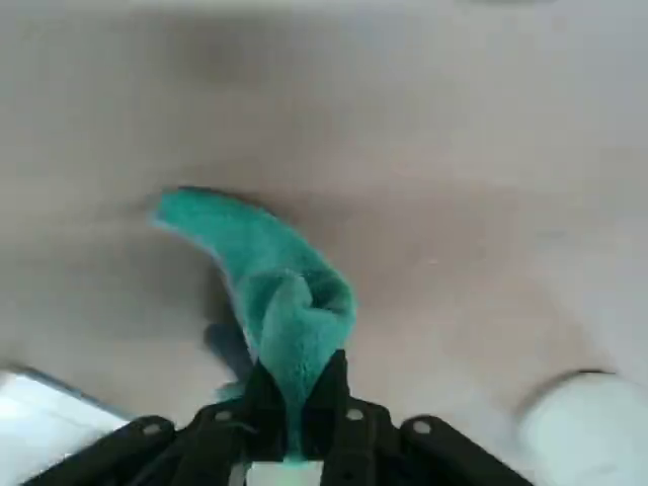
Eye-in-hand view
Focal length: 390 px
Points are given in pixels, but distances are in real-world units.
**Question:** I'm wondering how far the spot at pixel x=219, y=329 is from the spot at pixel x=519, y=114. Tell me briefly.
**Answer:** Around 10.2 inches.

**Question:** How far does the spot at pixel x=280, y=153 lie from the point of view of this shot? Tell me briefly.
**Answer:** 9.2 inches from the camera.

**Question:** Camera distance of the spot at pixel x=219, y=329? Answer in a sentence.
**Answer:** I'd say 11.9 inches.

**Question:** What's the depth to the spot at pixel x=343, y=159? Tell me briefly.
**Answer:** Somewhere near 9.6 inches.

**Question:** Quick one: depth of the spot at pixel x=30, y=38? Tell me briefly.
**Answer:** 7.1 inches or so.

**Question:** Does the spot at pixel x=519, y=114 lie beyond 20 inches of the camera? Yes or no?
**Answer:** No

